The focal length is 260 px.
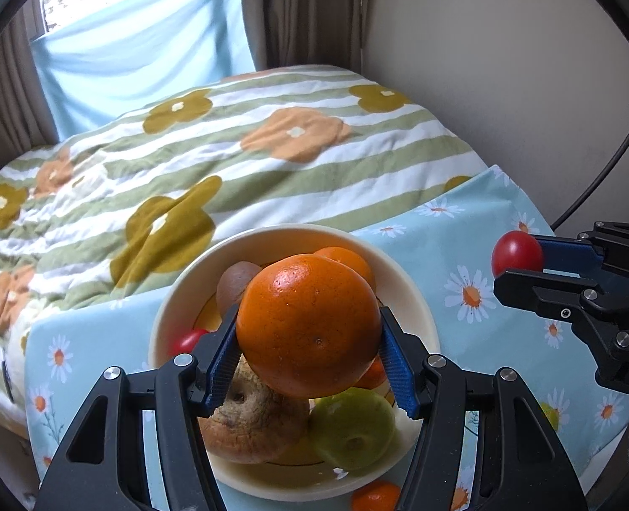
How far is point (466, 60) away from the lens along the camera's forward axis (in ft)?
1.847

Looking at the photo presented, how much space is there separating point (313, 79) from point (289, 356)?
1023 millimetres

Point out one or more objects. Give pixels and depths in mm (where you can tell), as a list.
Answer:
- green apple [351,428]: 112 mm
- brownish apple [254,424]: 101 mm
- cream bowl [414,298]: 173 mm
- large orange [309,325]: 82 mm
- small tangerine [375,501]
- brown kiwi [233,283]: 170 mm

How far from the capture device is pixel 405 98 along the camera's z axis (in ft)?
2.401

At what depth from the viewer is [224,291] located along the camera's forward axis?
17.0cm

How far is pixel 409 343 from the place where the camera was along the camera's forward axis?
87 millimetres

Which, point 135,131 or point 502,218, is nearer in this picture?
point 502,218

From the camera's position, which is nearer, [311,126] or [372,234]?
[372,234]

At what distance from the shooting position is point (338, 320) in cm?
8.5

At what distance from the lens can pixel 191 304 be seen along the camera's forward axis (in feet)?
0.594

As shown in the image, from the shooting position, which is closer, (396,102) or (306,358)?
(306,358)

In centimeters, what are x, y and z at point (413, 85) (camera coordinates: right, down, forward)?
(41.3, -69.2, 84.3)

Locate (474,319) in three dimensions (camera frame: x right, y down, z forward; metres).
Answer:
(0.144, 0.059, 0.198)

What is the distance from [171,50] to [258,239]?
4.208ft

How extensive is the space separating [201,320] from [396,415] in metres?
0.160

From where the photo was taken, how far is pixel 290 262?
0.097 metres

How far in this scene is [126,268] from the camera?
0.420 meters

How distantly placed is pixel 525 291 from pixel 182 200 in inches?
21.60
